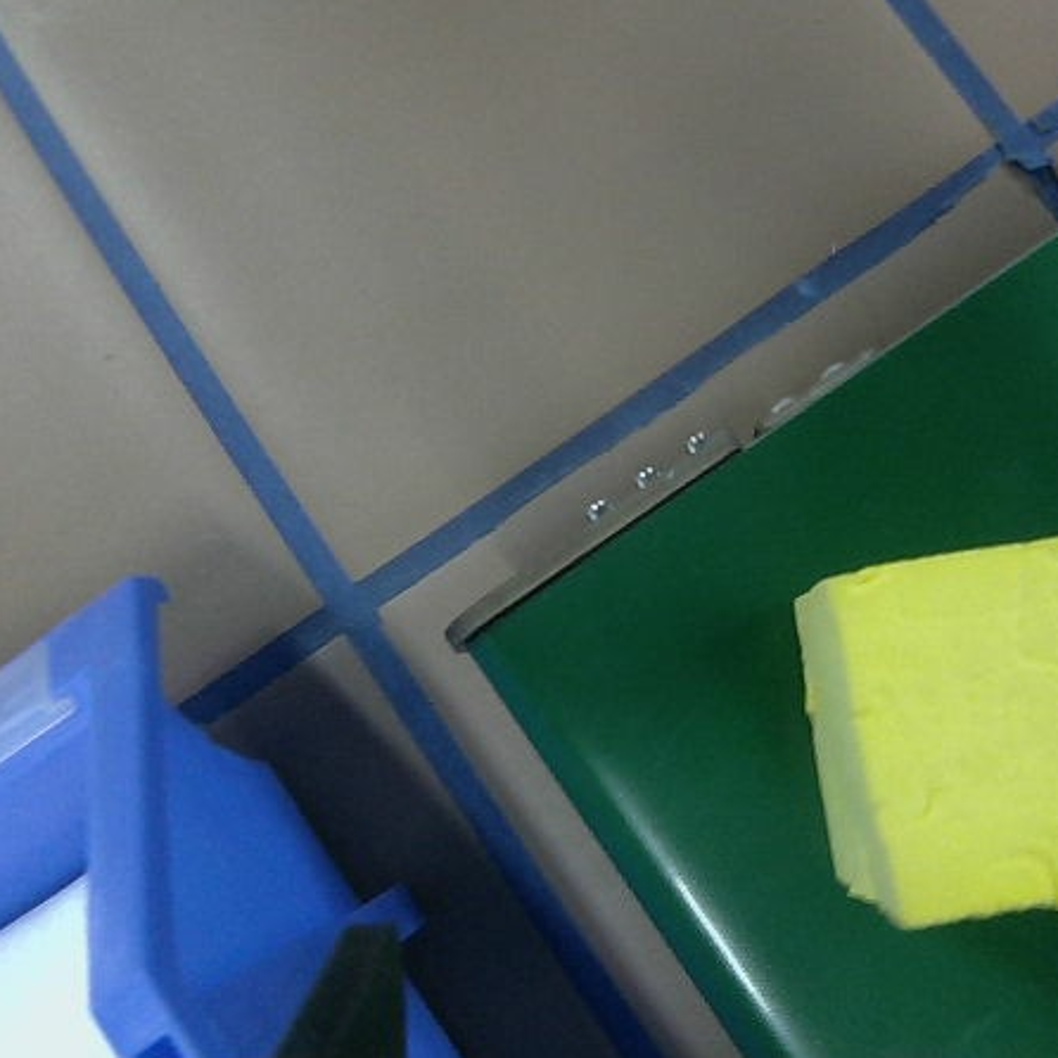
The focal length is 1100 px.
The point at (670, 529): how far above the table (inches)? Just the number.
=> 2.8
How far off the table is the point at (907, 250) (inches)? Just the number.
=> 0.0
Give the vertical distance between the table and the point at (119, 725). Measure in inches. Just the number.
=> 3.4
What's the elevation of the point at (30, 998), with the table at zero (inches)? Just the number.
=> 1.2
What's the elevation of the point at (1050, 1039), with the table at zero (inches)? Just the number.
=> 2.9
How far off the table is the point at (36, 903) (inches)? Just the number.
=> 0.9
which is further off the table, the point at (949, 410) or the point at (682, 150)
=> point at (949, 410)
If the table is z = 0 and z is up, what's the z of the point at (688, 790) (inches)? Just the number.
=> 2.8
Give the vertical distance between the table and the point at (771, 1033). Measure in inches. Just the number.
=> 2.8
